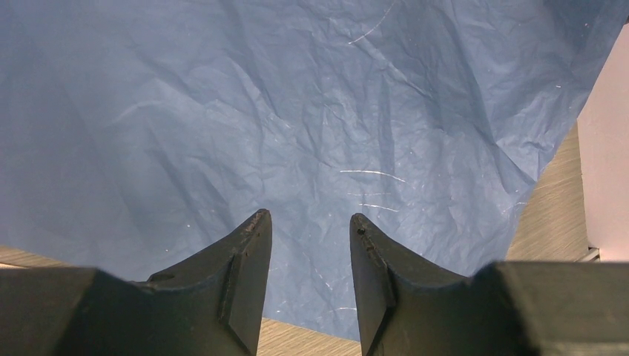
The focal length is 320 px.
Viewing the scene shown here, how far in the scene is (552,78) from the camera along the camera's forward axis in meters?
0.384

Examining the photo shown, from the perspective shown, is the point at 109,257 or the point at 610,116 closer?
the point at 109,257

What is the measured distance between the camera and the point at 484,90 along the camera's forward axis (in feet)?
1.241

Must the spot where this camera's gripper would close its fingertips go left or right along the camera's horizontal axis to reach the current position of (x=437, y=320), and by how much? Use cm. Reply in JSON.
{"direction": "right", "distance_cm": 2.2}

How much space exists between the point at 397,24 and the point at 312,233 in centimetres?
24.2

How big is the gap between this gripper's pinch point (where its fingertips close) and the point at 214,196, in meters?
0.119

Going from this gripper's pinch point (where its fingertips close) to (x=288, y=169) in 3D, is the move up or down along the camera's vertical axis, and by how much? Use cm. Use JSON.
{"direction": "up", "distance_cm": 2.7}

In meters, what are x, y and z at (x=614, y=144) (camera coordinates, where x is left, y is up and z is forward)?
(-0.533, 0.062, 0.563)

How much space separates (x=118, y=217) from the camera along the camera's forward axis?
0.209 metres

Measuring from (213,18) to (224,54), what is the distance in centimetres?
2.8

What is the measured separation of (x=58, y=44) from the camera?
0.640 feet

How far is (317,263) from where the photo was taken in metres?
0.293

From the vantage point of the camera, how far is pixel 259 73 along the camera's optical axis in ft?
0.862

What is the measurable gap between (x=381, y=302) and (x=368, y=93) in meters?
0.273

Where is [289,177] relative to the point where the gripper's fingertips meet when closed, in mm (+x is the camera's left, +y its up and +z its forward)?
(19, 20, 128)

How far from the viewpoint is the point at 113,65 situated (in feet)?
0.686

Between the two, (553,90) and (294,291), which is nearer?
(294,291)

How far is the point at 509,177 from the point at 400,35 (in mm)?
206

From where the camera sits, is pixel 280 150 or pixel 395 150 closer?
pixel 280 150

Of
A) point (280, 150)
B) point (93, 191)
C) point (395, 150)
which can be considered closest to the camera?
point (93, 191)

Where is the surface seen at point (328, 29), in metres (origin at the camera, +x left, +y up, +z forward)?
(-0.014, 0.142, 0.300)

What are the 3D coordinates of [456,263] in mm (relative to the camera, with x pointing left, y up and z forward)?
(-165, -97, 369)

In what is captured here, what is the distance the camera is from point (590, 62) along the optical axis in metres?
0.380

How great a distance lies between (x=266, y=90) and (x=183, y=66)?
0.066 m

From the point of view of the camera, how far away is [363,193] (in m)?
0.318

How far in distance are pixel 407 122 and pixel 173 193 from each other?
24.0cm

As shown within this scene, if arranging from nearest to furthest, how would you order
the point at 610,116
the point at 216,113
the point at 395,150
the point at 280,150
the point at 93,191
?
the point at 93,191, the point at 216,113, the point at 280,150, the point at 395,150, the point at 610,116
